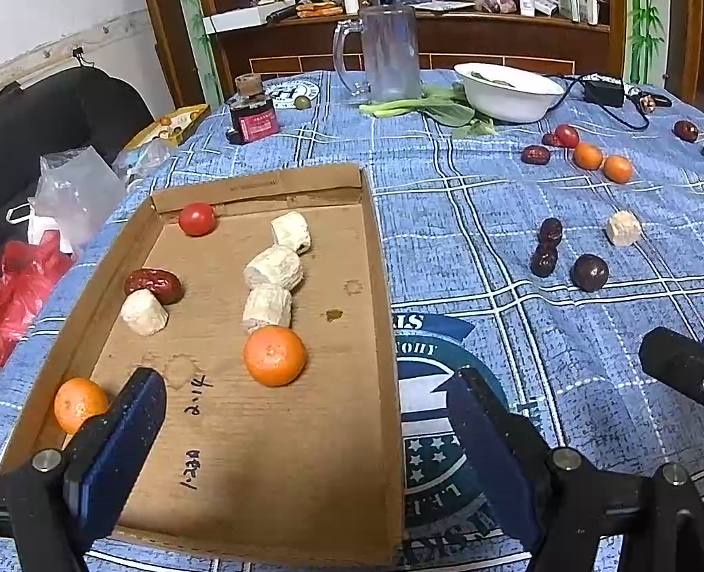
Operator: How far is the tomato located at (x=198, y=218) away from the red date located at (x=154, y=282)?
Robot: 3 inches
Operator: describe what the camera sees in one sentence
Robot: A gripper is over a blue patterned tablecloth with a cardboard tray holding orange fruits, a small tomato, a red date and pale cylindrical chunks, with more food, a white bowl and a clear mug farther back.
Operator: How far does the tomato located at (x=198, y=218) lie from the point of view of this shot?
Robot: 13 inches
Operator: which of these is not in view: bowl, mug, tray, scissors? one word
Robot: Scissors
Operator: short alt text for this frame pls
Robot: Gripper above tray of produce
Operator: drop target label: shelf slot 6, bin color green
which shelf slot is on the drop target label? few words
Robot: Slot 6
